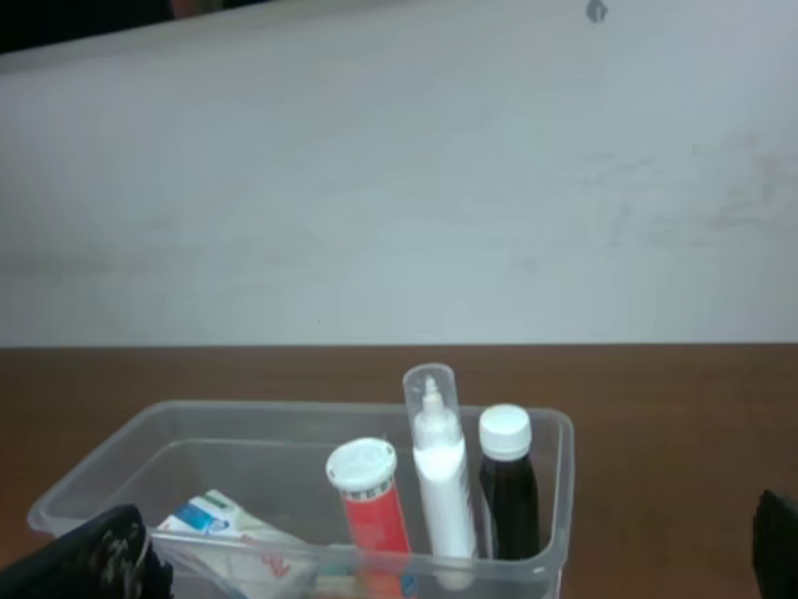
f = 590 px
Input: Exceeds 0.04m in width: the white cap at (507, 432)? Return a boolean.
Output: false
Input: The white cap at (507, 432) and the container at (243, 448): which one is nearer to the camera?
Output: the white cap
Input: What's the z-distance of the white bottle from the camera?
Output: 0.342m
